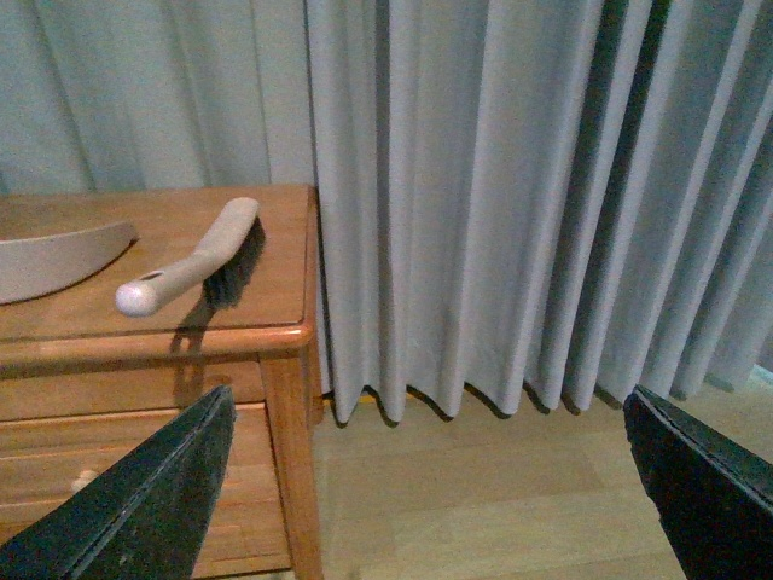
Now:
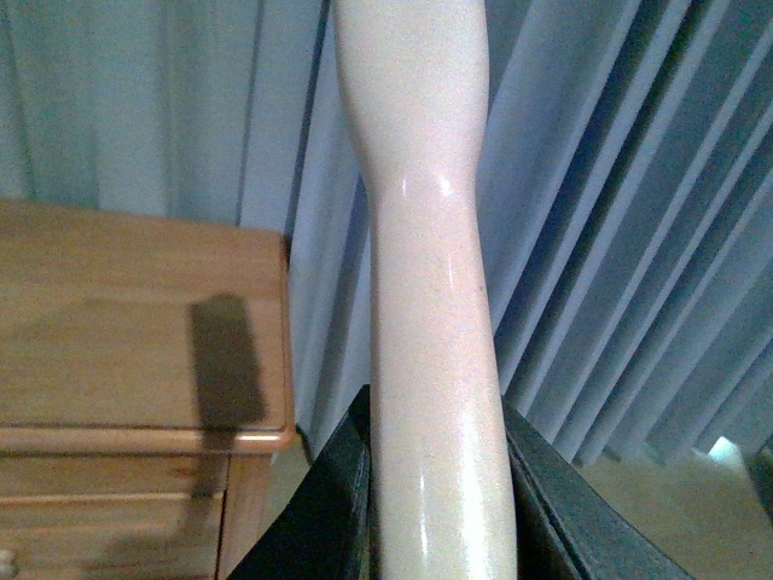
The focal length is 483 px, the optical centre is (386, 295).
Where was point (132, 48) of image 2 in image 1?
[145, 28]
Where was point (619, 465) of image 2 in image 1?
[726, 397]
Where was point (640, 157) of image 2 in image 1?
[675, 28]
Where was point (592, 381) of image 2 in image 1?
[673, 301]
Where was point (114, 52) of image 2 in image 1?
[130, 35]
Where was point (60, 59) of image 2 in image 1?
[90, 54]
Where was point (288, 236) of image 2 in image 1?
[315, 185]
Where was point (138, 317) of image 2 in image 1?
[173, 256]
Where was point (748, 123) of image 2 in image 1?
out of view
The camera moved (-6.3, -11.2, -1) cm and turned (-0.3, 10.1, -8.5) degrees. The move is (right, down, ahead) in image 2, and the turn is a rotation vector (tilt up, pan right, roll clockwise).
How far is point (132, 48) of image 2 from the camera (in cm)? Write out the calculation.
Same point in image 1: (145, 28)
Lens distortion: small
Without the rotation = (145, 28) rotated by (0.3, -10.1, 8.5) degrees = (76, -47)
Parallax in y = -47 − 48 = -95 px
Pixels from centre = -47 − 295 = -342 px
Depth = (focal length × move down − pixels from centre × move ahead) ÷ parallax = (483 × (-11.2) − (-342) × (-1)) ÷ (-95) = (-5409.6 − 342) ÷ (-95) = -5751.6 ÷ (-95) = 60.5 cm
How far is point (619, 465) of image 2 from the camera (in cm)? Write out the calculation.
Same point in image 1: (726, 397)
Lens distortion: small
Without the rotation = (726, 397) rotated by (0.3, -10.1, 8.5) degrees = (596, 423)
Parallax in y = 423 − 465 = -42 px
Pixels from centre = 423 − 295 = 128 px
Depth = (focal length × move down − pixels from centre × move ahead) ÷ parallax = (483 × (-11.2) − 128 × (-1)) ÷ (-42) = (-5409.6 − (-128)) ÷ (-42) = -5281.6 ÷ (-42) = 125.8 cm
